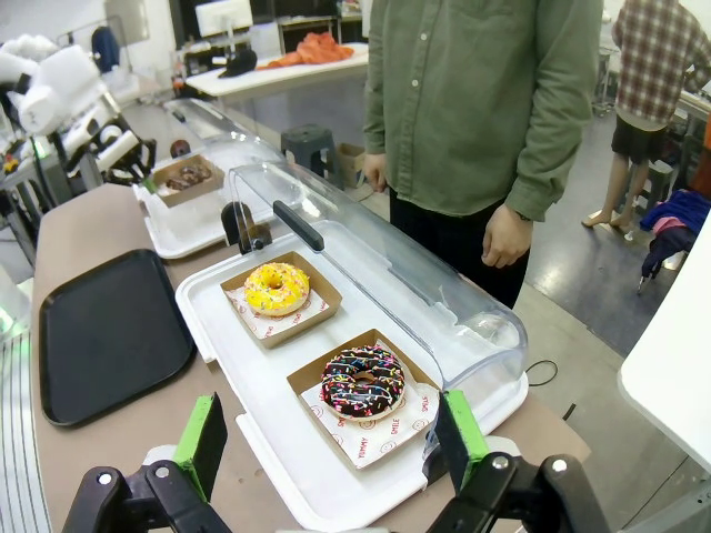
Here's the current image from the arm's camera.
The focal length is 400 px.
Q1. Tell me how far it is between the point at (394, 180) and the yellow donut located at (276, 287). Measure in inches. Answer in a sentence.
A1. The distance from the point at (394, 180) to the yellow donut located at (276, 287) is 12.6 inches.

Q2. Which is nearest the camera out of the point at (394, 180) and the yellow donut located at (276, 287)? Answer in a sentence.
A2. Depth-wise, of the point at (394, 180) and the yellow donut located at (276, 287), the nearer is the yellow donut located at (276, 287).

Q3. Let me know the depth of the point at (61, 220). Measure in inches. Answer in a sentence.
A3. The point at (61, 220) lies at roughly 33.7 inches from the camera.

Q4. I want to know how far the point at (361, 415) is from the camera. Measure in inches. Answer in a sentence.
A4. Measured from the camera, the point at (361, 415) is 16.2 inches away.

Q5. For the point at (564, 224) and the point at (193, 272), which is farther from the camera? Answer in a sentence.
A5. In this photo, of the point at (564, 224) and the point at (193, 272), the more distant one is the point at (564, 224).

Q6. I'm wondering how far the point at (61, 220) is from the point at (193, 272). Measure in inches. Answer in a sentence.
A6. The segment joining the point at (193, 272) and the point at (61, 220) has a length of 21.7 inches.

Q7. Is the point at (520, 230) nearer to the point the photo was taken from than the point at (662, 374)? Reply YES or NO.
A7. NO.

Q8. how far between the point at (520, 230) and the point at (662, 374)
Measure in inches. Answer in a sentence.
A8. From the point at (520, 230) to the point at (662, 374) it is 12.0 inches.

